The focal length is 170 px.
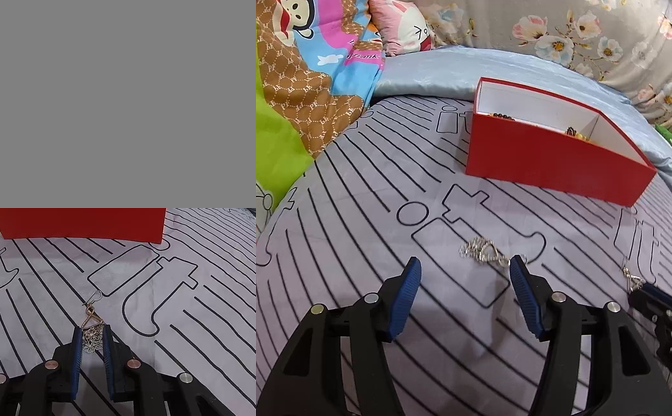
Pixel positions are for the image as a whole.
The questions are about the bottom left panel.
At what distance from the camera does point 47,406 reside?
0.175 ft

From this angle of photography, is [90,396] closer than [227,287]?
Yes

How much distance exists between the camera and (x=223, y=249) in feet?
0.602

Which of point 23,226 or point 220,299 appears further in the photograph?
point 23,226

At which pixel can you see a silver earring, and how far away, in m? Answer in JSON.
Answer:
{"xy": [91, 338], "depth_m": 0.130}

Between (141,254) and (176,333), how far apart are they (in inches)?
3.57

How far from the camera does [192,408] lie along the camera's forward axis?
0.057 meters

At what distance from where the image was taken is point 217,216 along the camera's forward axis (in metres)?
0.226

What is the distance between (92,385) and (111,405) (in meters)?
0.020

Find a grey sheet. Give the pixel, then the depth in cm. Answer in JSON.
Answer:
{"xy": [215, 325], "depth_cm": 13.6}

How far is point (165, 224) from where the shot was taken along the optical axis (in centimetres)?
20.4

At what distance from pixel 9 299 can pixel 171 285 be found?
160 mm

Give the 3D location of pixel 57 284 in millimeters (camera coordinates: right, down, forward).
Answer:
(-67, -25, 152)

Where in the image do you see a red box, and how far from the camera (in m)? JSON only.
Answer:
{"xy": [83, 215], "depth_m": 0.156}

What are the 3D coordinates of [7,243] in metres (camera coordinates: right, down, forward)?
(-0.172, -0.097, 0.185)

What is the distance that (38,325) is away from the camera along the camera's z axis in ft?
0.432

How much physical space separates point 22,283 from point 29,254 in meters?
0.044

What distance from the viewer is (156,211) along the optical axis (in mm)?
148

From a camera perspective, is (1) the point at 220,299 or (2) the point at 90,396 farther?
(1) the point at 220,299

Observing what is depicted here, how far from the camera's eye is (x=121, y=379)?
7.4 cm
